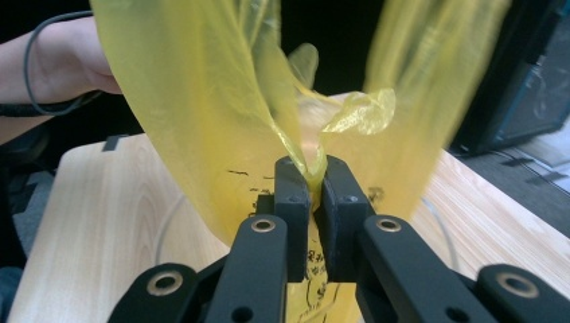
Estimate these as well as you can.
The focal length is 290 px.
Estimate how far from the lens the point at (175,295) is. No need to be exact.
It's roughly 5 cm from the lens.
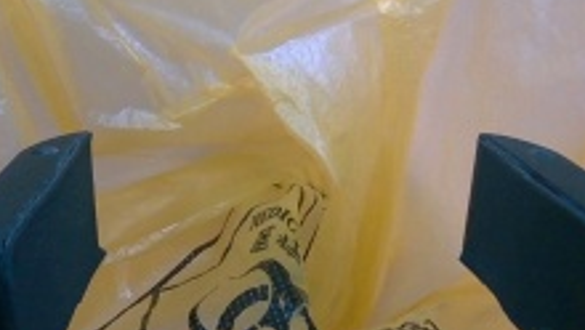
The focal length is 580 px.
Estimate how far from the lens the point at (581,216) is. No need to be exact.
It's roughly 8 cm from the lens.
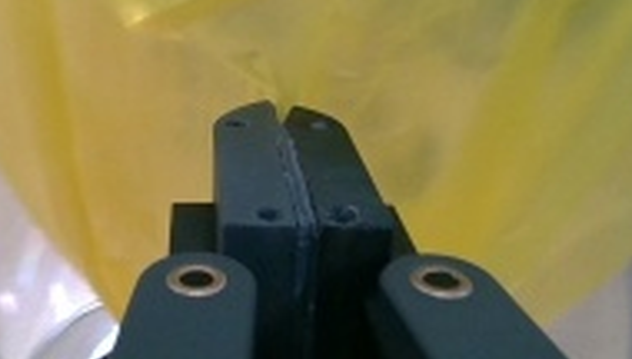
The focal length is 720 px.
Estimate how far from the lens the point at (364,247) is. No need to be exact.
It's roughly 9 cm from the lens.
